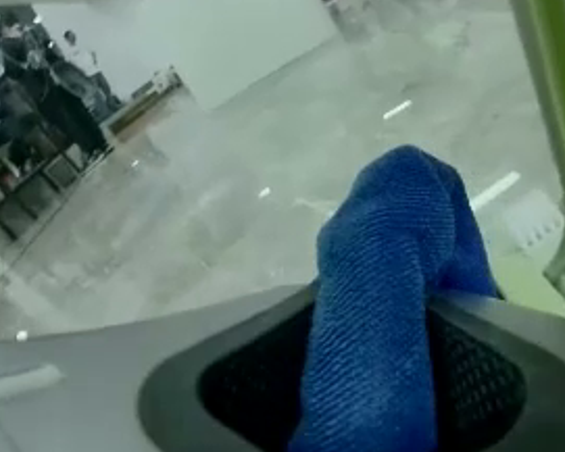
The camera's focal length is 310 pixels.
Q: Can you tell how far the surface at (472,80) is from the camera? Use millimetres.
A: 379 millimetres
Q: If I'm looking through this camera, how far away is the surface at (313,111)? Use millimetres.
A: 666 millimetres
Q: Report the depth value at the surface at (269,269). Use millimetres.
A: 383 millimetres
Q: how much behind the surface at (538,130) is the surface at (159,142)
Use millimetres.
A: 1339 millimetres
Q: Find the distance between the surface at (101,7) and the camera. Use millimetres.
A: 5630 millimetres
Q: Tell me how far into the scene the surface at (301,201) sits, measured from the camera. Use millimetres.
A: 443 millimetres
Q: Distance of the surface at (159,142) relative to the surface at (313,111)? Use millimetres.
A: 1163 millimetres
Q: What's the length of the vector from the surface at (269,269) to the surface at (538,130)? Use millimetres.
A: 340 millimetres
